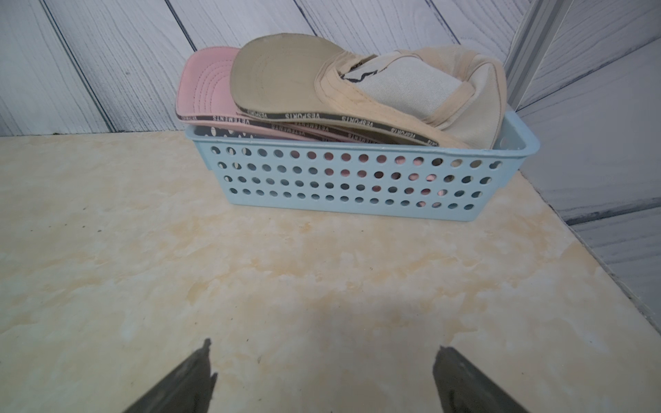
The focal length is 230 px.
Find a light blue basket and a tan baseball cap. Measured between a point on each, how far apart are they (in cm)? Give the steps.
Light blue basket: at (432, 182), depth ≈ 20.3 cm
Tan baseball cap: at (287, 85), depth ≈ 20.8 cm
Offset across the image ≈ 15.2 cm
Depth offset = 20.8 − 20.3 = 0.5 cm
Straight-line distance = √(offset across the image² + depth offset²) = √(15.2² + 0.5²) = 15.2 cm
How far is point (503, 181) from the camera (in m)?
0.19
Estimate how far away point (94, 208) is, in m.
0.27
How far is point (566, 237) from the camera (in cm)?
21.7
